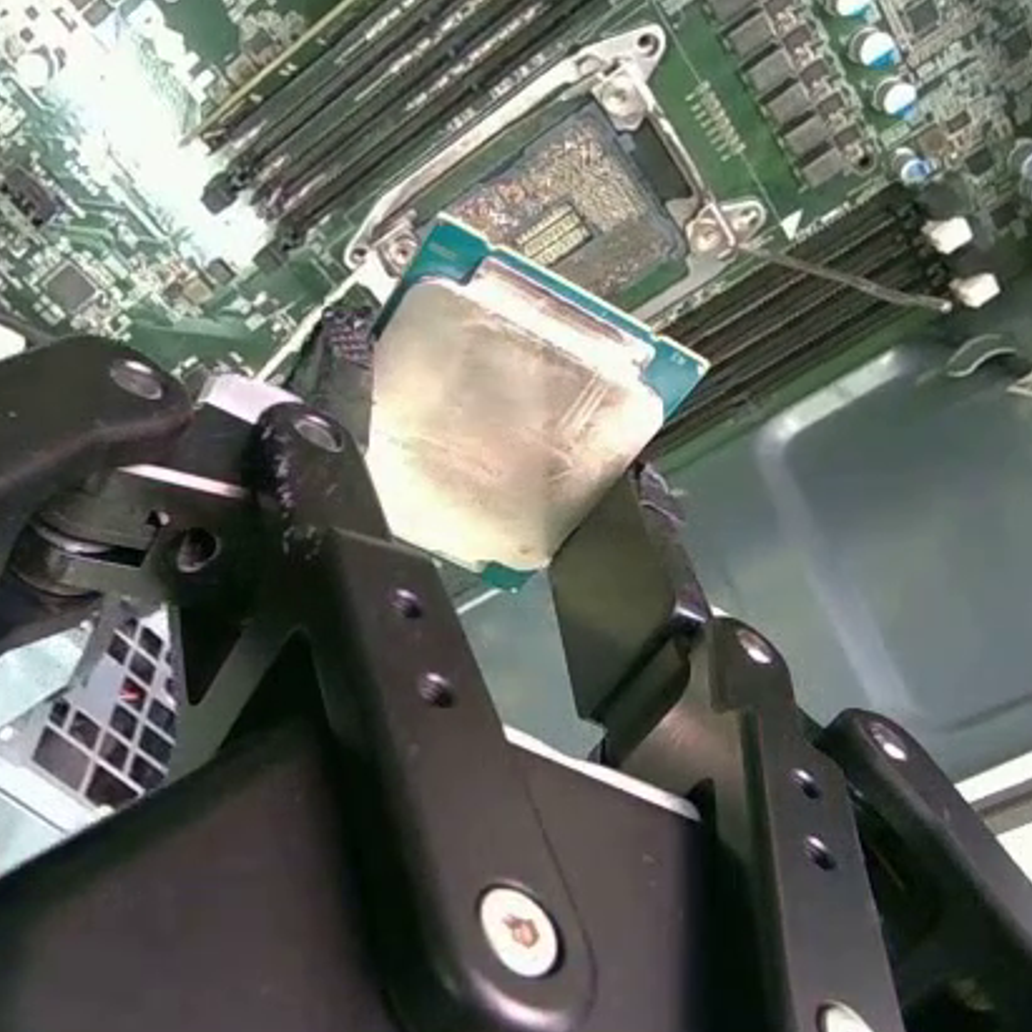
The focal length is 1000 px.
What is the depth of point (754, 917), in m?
0.075
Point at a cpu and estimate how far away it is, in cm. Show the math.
Position in the image: (510, 420)
Edges: (375, 349), (613, 478)
Apparent size = sqrt((613 - 375)^2 + (478 - 349)^2) = 271 px
Actual size: about 4.1 cm
Distance = focal length * actual size / apparent size = 1000 * 4.1 / 271 = 15.1 cm
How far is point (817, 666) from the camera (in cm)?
24.2
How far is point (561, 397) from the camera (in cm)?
14.2
